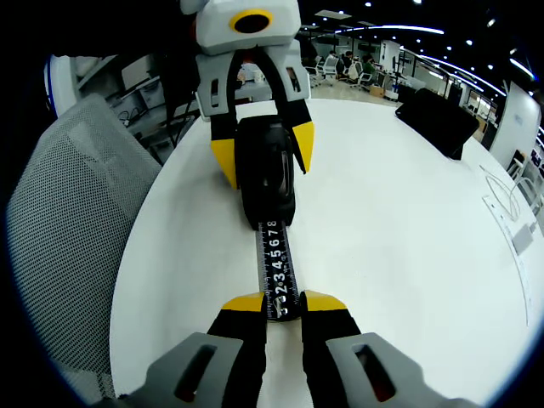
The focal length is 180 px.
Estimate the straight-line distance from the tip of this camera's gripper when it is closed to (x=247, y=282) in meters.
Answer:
0.030

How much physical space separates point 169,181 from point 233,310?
0.223 metres

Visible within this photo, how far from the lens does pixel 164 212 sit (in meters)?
0.187

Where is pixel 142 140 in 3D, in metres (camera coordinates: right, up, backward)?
(-1.210, 0.599, -1.170)

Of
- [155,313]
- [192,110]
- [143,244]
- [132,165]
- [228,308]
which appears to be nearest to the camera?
[228,308]

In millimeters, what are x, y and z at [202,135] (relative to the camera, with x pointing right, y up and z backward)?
(-156, 148, -323)

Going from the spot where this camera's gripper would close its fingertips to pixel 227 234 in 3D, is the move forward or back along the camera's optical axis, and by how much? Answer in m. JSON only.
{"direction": "forward", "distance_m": 0.039}

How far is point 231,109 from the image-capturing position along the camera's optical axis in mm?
136

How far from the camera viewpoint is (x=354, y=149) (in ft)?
0.840

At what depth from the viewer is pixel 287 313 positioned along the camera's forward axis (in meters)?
0.104

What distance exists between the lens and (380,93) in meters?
3.184

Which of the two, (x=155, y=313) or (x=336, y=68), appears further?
(x=336, y=68)

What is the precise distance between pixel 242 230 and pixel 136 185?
0.202 metres

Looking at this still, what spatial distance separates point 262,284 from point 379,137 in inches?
12.91

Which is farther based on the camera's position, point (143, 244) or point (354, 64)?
point (354, 64)

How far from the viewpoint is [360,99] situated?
2.879m

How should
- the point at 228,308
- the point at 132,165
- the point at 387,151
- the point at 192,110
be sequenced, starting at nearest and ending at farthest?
the point at 228,308 < the point at 132,165 < the point at 387,151 < the point at 192,110

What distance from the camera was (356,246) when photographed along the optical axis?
5.85 inches

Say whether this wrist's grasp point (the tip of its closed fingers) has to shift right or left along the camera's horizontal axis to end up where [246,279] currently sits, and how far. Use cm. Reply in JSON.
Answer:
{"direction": "left", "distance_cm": 3.0}

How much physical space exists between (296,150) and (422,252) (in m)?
0.163

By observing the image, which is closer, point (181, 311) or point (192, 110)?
point (181, 311)

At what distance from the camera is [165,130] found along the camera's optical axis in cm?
116.0

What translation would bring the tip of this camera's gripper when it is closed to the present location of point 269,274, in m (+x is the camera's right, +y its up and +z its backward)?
(-0.011, 0.013, -0.001)

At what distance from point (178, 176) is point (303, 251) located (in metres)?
0.207

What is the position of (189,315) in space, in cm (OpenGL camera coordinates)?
(-7.2, -8.6, -11.2)

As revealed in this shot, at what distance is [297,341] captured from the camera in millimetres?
101

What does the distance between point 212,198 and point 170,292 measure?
0.114m
